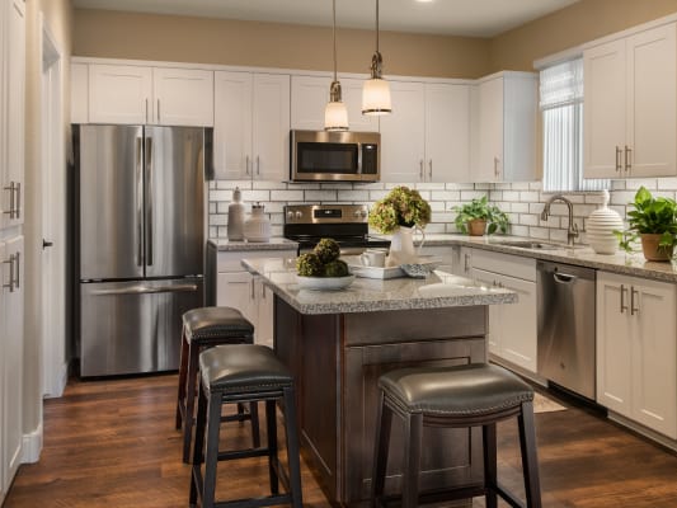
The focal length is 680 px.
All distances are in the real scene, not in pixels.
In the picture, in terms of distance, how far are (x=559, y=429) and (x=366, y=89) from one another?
2.10m

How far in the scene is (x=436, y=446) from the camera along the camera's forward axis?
2676mm

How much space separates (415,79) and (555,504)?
3882mm

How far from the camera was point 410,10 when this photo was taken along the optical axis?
17.4ft

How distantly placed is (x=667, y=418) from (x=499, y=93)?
2.99 meters

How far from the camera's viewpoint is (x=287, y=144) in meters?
5.42

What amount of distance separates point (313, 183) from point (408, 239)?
2.84 m

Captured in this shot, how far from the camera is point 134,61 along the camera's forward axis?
5.01 meters

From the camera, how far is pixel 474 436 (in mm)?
2731

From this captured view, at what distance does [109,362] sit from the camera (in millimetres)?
4711

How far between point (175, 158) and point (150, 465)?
232 cm

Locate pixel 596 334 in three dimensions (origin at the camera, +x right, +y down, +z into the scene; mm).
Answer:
(1459, 456, 3851)

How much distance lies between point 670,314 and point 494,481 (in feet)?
4.62

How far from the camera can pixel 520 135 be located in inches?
215

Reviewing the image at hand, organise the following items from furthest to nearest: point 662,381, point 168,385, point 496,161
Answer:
point 496,161
point 168,385
point 662,381

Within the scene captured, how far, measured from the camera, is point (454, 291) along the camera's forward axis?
8.51ft

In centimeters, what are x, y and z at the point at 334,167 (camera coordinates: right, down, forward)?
(-3, -70, 548)

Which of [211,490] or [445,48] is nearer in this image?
[211,490]

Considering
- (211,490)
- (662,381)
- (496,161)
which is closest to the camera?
(211,490)

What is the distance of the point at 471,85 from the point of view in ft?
19.3

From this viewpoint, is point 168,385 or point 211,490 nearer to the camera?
point 211,490

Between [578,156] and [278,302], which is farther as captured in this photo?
[578,156]

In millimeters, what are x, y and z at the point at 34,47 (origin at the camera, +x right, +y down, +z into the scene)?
(-1482, -1008, 3309)
